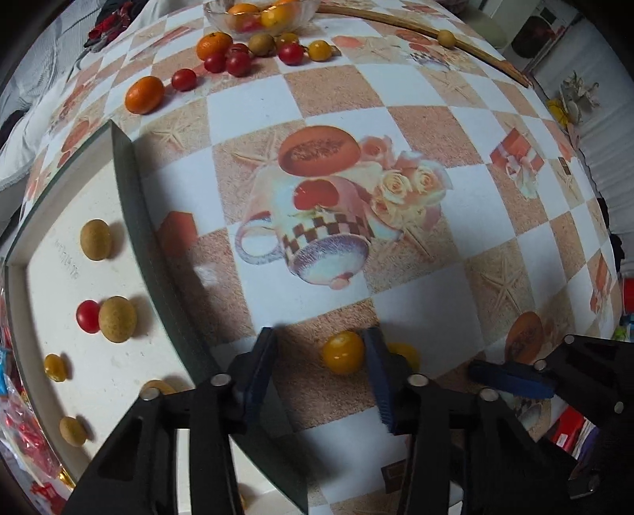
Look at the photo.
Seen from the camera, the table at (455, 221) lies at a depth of 14 cm.
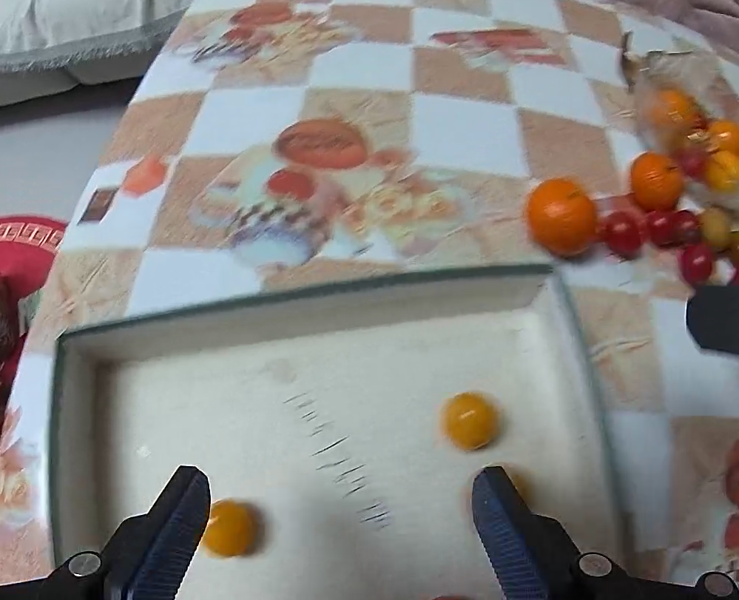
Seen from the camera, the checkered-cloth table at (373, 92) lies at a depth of 27 cm.
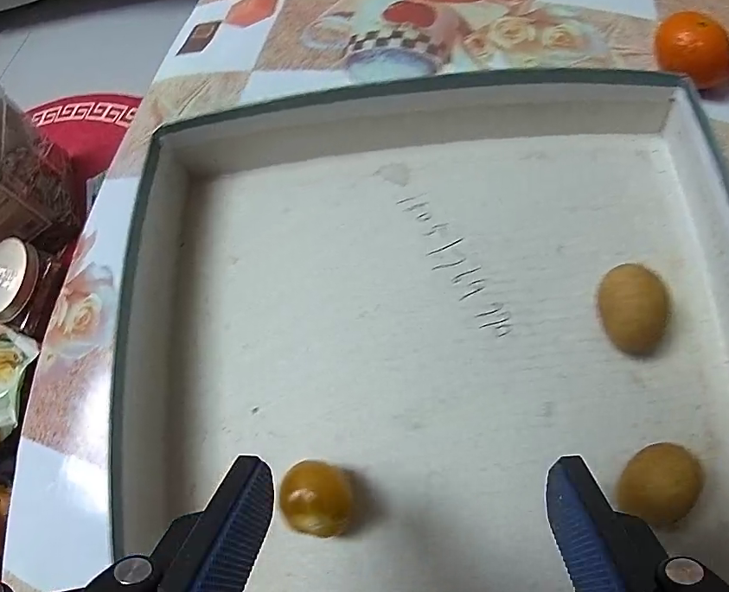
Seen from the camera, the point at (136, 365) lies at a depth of 17 cm.
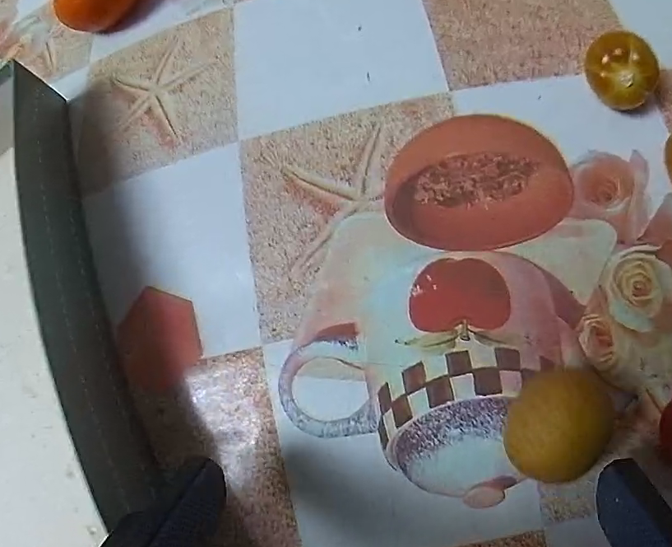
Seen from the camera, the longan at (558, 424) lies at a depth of 10 cm.
